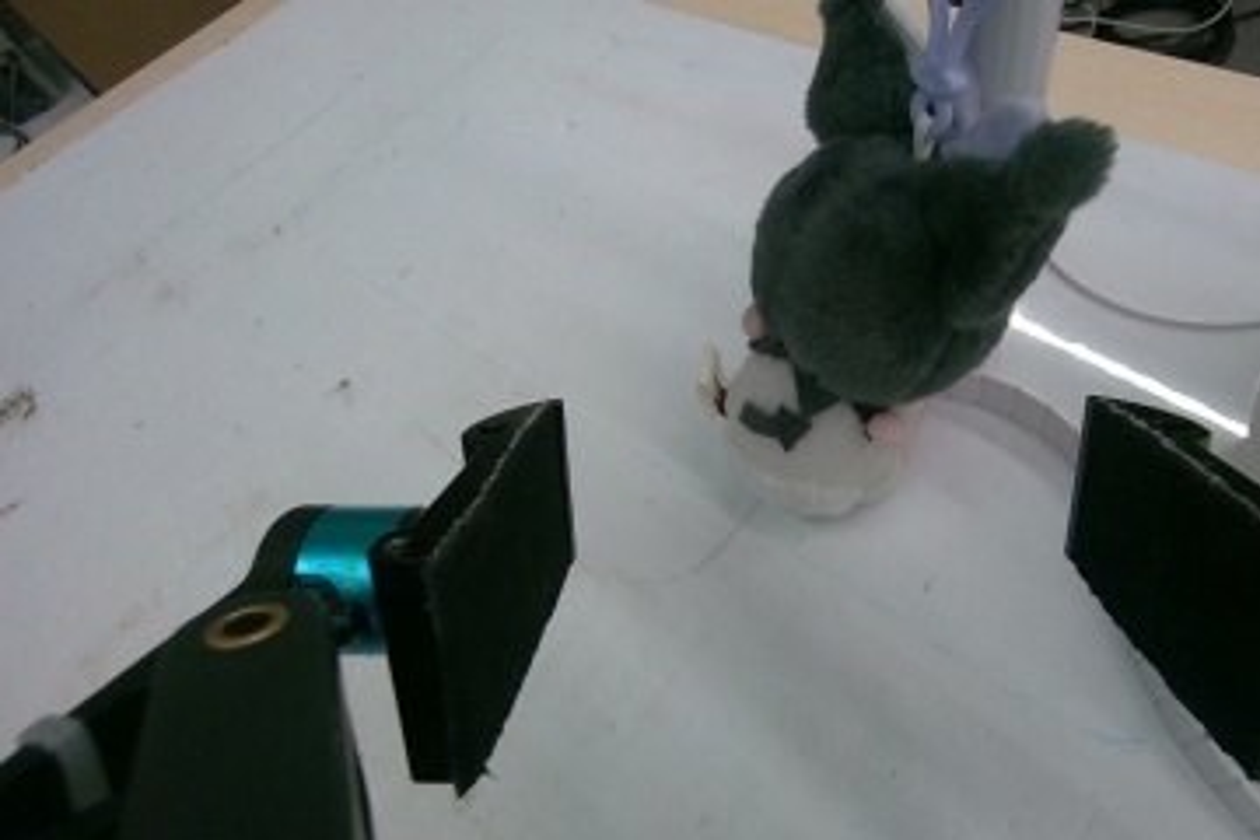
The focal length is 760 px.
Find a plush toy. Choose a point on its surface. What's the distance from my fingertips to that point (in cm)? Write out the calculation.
Where the fingertips would meet: at (801, 463), depth ≈ 11.2 cm
Plush toy: at (904, 243), depth ≈ 15.3 cm
Ahead = object depth − fingertip depth = 15.3 − 11.2 = 4.1 cm
Right of the fingertips ≈ 2.4 cm
Down from the fingertips ≈ -4.2 cm
Distance = √(ahead² + right² + down²) = √(4.1² + 2.4² + (-4.2)²) = 6.3 cm
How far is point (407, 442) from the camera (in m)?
0.267
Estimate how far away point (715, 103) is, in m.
0.340
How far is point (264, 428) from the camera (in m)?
0.284
